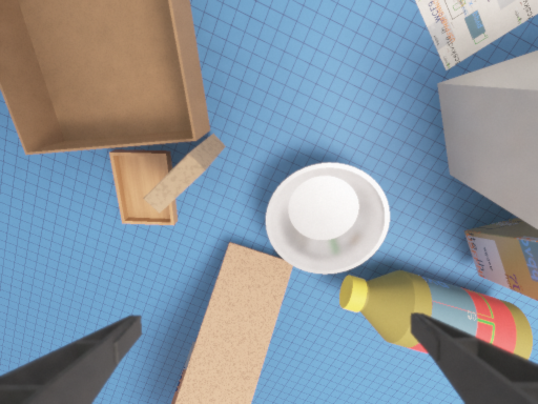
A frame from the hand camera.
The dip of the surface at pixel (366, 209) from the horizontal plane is 47°.
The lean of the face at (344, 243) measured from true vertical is 43°.
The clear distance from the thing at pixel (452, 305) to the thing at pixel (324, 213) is 11 millimeters.
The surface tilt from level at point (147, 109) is 0°.
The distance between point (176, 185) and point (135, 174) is 97 millimeters.
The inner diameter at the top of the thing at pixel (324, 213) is 93 millimeters.
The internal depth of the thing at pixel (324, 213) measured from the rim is 27 millimeters.
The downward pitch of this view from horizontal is 68°.
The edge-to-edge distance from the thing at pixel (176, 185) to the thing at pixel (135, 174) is 5 millimeters.
